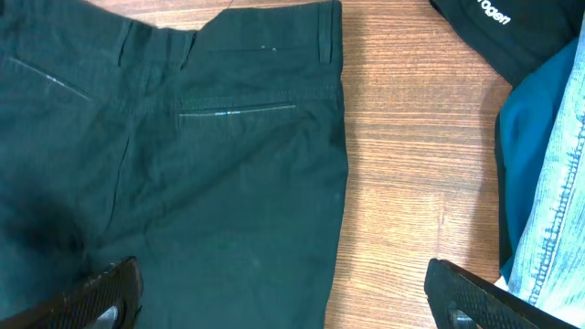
The left/right gap between the gripper fingers and the black fabric at column 174, row 155 measures 12.5 centimetres to the left.
Centering the claw on the blue cloth at column 533, row 103 means moving it 18.6 centimetres to the right and 2.0 centimetres up.
The blue cloth at column 533, row 103 lies ahead of the gripper tips, along the gripper axis, by 15.4 centimetres.
The forward distance from the fingertips along the approach axis to the black fabric at column 174, row 155 is 21.9 centimetres.
